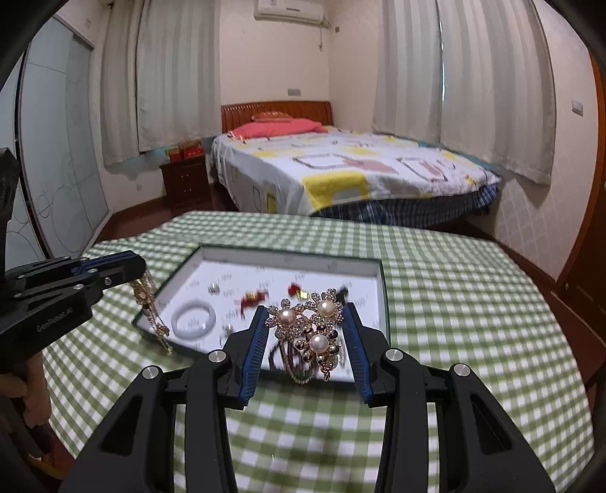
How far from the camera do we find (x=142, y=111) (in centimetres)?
152.9

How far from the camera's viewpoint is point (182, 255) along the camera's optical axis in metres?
0.445

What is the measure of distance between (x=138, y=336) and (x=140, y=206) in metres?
2.511

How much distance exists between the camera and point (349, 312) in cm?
11.1

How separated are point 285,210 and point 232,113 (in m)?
2.071

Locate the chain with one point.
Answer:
(151,310)

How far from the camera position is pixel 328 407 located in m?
0.200

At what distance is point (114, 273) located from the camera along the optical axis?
4.67 inches

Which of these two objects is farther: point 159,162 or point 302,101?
point 302,101

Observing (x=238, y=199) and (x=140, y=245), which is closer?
(x=140, y=245)

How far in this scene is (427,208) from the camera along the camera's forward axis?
0.880 meters

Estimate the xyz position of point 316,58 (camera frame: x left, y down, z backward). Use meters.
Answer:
(-0.138, -2.469, -2.177)

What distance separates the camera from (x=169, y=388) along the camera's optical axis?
0.062 metres

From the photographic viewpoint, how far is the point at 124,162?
1.765 m

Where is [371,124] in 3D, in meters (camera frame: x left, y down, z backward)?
(-0.688, -1.354, -2.108)

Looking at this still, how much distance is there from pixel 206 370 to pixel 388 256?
41.4cm

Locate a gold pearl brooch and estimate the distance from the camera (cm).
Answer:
(313, 328), 11.4 cm

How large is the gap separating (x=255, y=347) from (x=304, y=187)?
0.558m

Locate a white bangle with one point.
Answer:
(192,320)

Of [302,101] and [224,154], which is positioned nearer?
[224,154]
